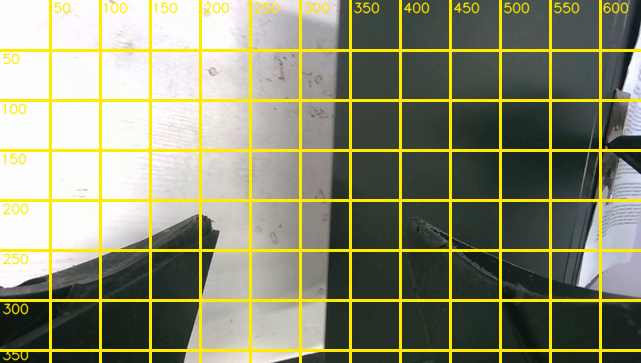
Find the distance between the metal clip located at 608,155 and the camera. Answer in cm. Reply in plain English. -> The range from the camera to the metal clip located at 608,155 is 27.6cm.
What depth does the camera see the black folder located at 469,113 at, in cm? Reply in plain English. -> The depth at the black folder located at 469,113 is 19.9cm.
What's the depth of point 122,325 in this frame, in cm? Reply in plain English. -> The distance between the lens and point 122,325 is 8.2cm.
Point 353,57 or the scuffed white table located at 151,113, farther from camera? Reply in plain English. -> Of point 353,57 and the scuffed white table located at 151,113, the camera is farther from the scuffed white table located at 151,113.
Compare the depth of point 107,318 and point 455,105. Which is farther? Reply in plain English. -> Of point 107,318 and point 455,105, the one sitting further away is point 455,105.
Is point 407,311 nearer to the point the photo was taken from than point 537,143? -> Yes.
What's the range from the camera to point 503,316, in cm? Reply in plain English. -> The range from the camera to point 503,316 is 6.8cm.
